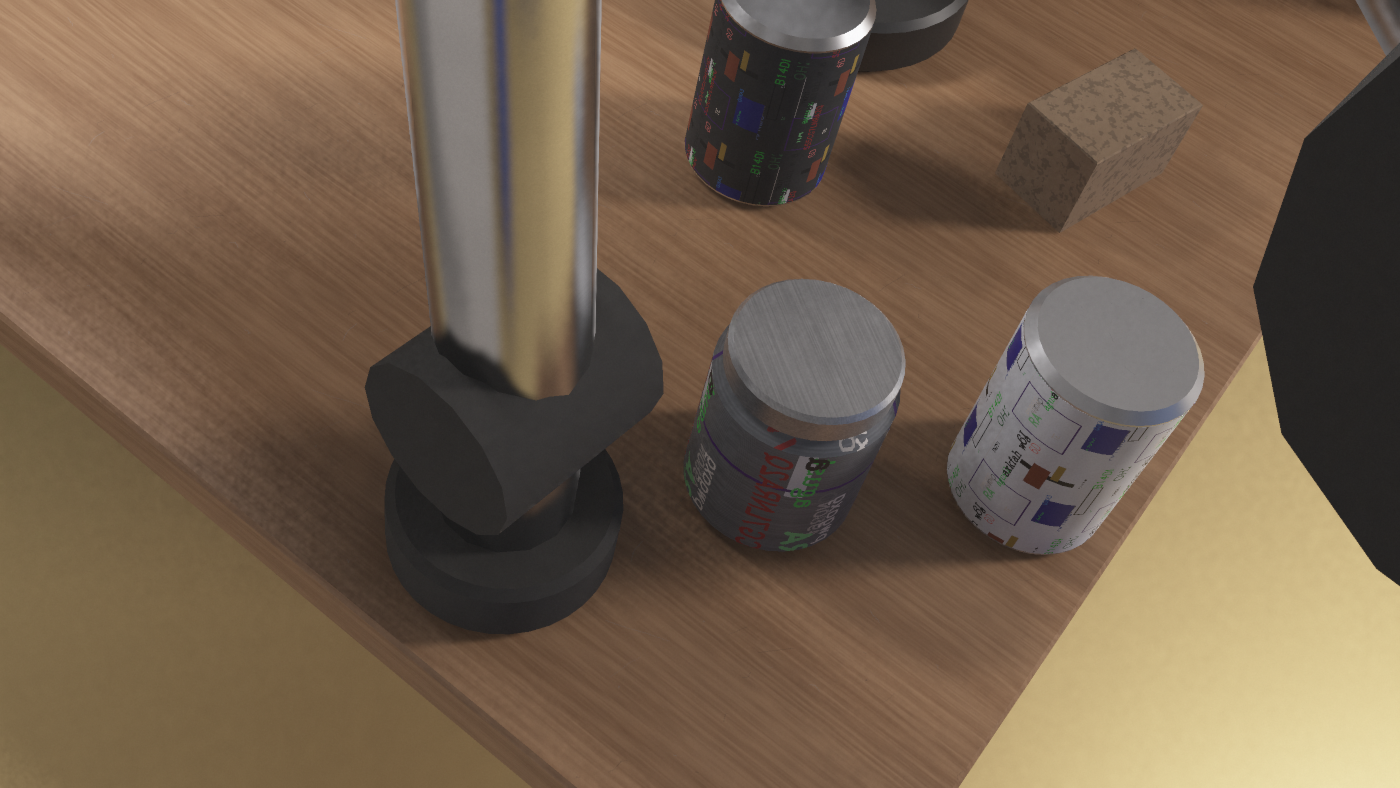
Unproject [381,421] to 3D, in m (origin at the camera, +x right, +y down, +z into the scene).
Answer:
(-0.113, 0.010, 0.514)

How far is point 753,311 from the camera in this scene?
0.562 metres

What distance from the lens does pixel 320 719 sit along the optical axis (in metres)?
1.457

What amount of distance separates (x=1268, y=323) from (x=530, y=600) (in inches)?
17.50

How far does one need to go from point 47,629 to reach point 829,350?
3.873 ft

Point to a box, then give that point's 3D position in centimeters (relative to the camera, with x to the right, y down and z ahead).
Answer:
(1096, 138), at (19.8, -12.8, 72.4)

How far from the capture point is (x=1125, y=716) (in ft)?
5.275

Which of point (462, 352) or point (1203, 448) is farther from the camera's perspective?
point (1203, 448)

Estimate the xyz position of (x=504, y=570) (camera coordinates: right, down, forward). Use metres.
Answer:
(-0.075, 0.067, 0.552)

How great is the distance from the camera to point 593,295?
47.5 cm

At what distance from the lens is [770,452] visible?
1.816 ft

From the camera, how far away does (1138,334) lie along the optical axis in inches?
22.58

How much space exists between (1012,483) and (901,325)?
0.126 meters

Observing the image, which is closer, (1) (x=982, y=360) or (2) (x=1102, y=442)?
(2) (x=1102, y=442)

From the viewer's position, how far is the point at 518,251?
0.427 metres

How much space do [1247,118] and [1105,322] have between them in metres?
0.330

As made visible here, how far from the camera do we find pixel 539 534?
554mm

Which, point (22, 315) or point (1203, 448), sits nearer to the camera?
point (22, 315)
